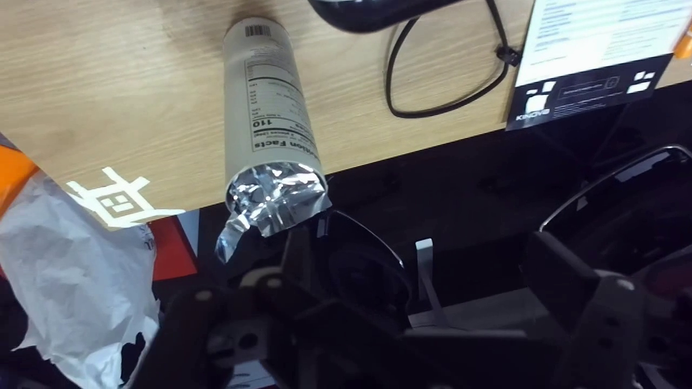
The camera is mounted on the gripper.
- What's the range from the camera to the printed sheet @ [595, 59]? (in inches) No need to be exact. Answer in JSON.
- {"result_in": 19}
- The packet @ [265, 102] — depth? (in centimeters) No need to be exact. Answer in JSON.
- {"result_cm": 28}
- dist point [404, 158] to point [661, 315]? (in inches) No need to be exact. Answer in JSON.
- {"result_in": 59}
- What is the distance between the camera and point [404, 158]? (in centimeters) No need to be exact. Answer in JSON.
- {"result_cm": 159}
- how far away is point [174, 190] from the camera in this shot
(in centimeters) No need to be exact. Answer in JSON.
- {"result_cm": 50}
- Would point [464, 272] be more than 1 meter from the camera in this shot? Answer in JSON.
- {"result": true}
